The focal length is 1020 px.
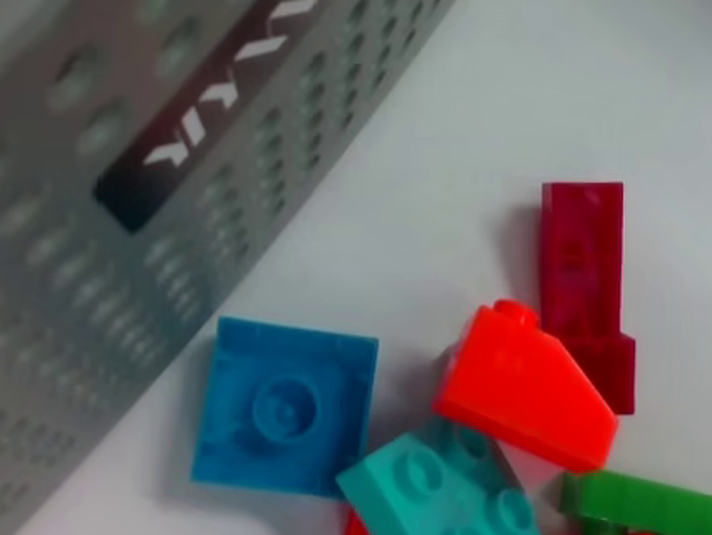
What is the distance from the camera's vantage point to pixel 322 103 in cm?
15.7

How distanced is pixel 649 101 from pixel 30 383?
0.499ft

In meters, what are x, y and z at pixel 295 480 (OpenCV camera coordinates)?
(-0.011, 0.041, 0.197)

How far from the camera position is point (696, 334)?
21.5 cm

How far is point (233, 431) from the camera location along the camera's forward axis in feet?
0.651

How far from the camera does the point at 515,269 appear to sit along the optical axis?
0.216 metres

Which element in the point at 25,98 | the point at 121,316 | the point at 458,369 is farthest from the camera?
the point at 458,369

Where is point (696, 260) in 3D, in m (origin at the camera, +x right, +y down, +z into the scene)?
(0.074, -0.001, 0.218)

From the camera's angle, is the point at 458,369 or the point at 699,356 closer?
the point at 458,369

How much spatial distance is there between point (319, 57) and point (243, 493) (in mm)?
98

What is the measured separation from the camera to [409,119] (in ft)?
0.728

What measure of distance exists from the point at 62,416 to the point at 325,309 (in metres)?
0.070

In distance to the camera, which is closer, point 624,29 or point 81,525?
point 81,525

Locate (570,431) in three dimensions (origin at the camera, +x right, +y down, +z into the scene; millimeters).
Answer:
(38, 29, 181)

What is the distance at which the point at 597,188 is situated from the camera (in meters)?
0.210

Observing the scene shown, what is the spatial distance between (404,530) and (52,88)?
0.119 meters

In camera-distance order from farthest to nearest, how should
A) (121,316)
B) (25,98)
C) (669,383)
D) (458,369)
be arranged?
(669,383)
(458,369)
(121,316)
(25,98)

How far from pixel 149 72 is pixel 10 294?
0.027 metres

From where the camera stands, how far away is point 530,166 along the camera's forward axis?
221mm

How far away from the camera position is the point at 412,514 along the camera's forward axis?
0.593ft

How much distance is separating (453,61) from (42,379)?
0.416 feet

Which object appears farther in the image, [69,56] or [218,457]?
[218,457]

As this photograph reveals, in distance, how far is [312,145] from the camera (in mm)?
174
